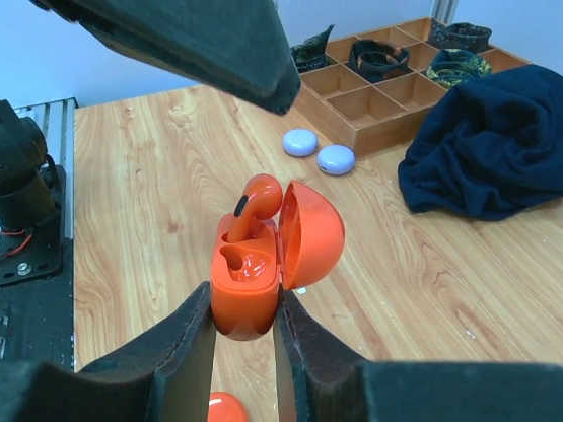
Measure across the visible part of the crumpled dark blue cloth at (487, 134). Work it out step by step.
Actual size ≈ 16.4 cm
Endpoints: (474, 78), (508, 216)
Size in pixels = √((508 - 474)² + (216 - 78)²) = 142 px
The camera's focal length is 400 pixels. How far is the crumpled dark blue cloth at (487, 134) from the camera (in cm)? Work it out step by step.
Distance = focal length × actual size / size in pixels = 400 × 16.4 / 142 = 46.2 cm
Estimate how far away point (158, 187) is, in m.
0.52
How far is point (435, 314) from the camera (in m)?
0.38
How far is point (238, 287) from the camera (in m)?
0.11
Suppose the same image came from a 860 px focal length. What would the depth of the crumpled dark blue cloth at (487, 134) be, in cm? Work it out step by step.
Distance = focal length × actual size / size in pixels = 860 × 16.4 / 142 = 99.3 cm
